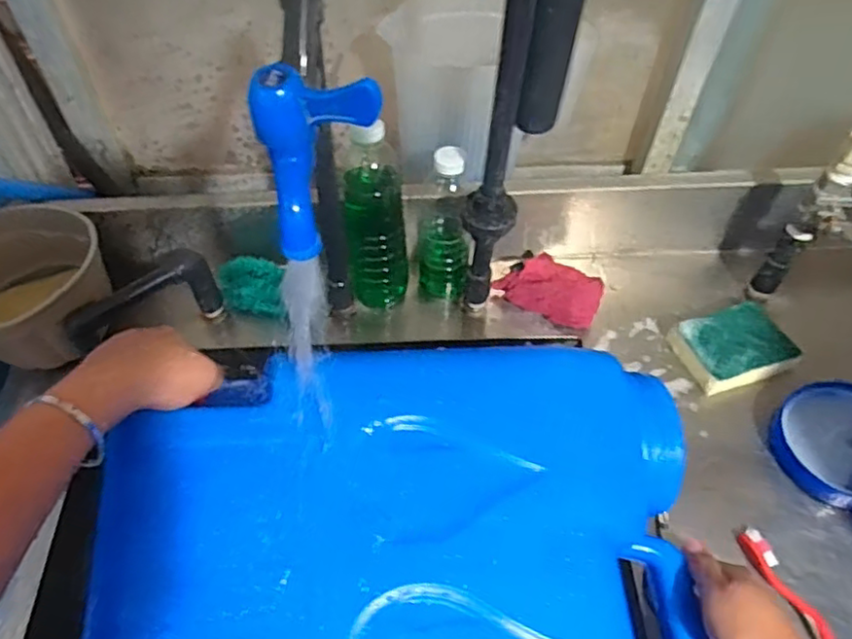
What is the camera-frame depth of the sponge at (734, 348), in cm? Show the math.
Opposite edges: (682, 364), (782, 330)
Real size across the view ~ 10.8 cm
Apparent size = sqrt((782 - 682)**2 + (364 - 330)**2) = 106 px
Focal length ~ 630 px
Depth = focal length * real size / apparent size = 630 * 10.8 / 106 = 64.2 cm
